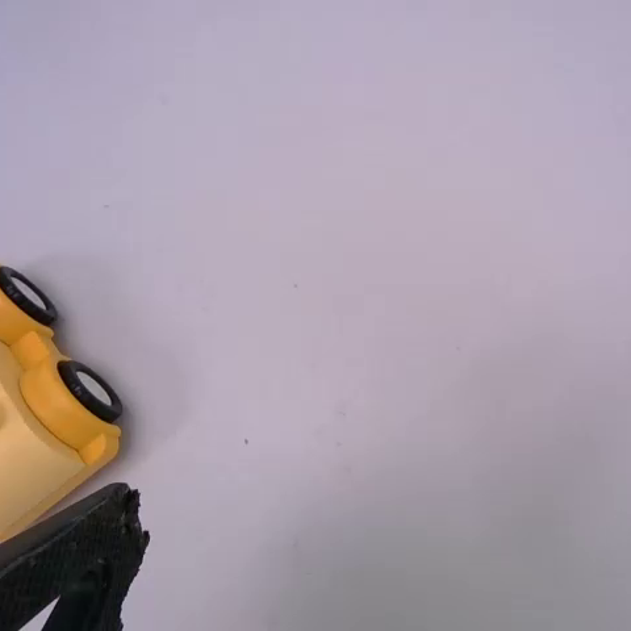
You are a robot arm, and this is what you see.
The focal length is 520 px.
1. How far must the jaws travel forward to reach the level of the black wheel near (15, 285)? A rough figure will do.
~10 centimetres
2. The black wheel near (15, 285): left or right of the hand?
Left
